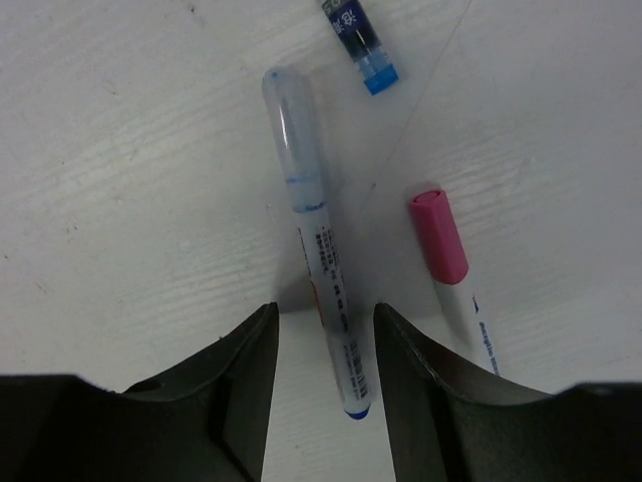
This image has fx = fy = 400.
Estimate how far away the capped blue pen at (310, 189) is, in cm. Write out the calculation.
Actual size ≈ 13.5 cm
Endpoints: (280, 66), (366, 414)
Size in pixels = √((366 - 280)² + (414 - 66)²) = 358 px
Depth = focal length · actual size / size in pixels = 400 · 13.5 / 358 = 15.1 cm
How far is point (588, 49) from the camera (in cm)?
11.2
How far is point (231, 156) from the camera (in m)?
0.133
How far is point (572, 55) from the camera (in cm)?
11.3
